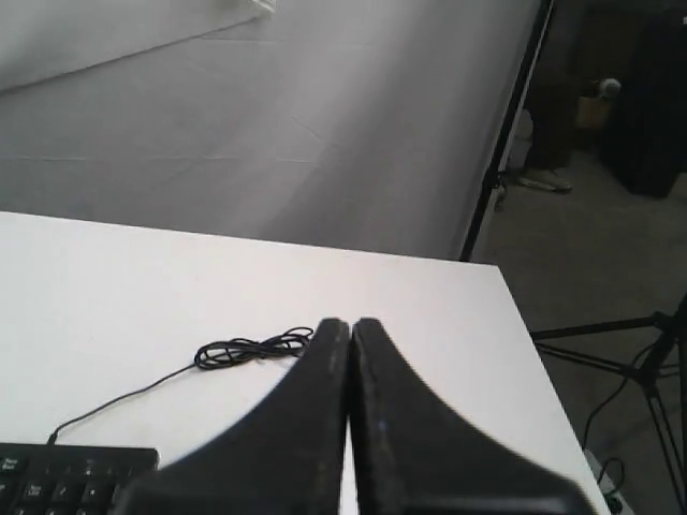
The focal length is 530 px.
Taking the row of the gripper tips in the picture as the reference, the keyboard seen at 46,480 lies below it.
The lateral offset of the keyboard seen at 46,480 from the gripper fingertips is 203 millimetres to the left.
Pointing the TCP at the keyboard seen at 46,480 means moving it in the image down.
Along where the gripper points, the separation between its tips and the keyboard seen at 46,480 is 186 millimetres.
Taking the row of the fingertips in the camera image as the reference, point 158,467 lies below it.
